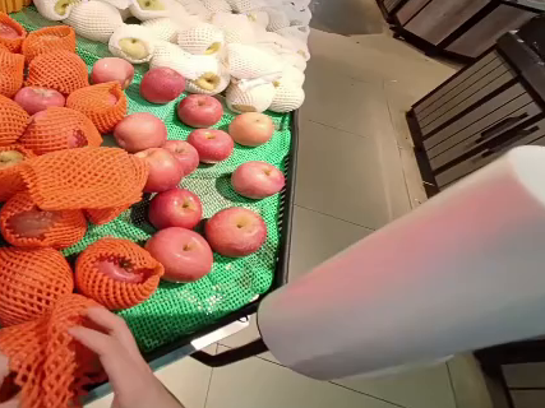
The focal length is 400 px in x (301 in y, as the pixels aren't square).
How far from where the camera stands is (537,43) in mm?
2496

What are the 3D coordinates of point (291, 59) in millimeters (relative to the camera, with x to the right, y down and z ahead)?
(53, -436, 923)

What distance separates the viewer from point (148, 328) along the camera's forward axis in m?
0.51

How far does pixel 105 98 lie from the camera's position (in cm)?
52.8

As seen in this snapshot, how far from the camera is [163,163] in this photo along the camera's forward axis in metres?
0.53

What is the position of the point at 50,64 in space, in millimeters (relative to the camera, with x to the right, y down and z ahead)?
(-340, -285, 534)

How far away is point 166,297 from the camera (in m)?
0.54

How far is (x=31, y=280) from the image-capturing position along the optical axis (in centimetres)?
39.3

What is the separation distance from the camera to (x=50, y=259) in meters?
0.43

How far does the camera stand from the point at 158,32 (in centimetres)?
68.8

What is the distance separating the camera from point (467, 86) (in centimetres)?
279.1

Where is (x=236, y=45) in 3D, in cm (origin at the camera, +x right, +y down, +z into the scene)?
(-5.6, -39.6, 72.8)
